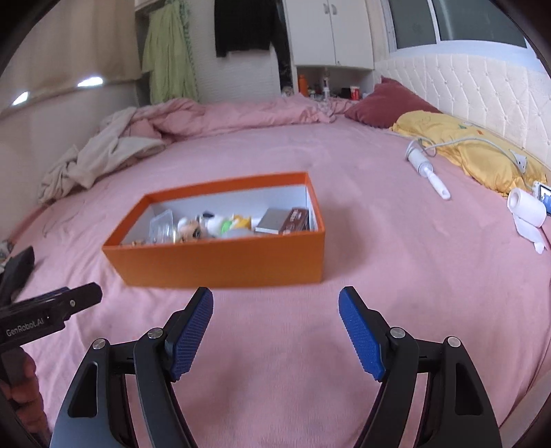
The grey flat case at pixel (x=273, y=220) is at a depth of 25.8 cm.
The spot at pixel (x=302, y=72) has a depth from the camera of 130.0 cm.
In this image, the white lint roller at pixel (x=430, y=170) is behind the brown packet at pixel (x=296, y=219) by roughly 12.8 cm.
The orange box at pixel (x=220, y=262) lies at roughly 18.2 cm from the camera.
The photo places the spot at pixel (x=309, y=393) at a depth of 12.0 cm.
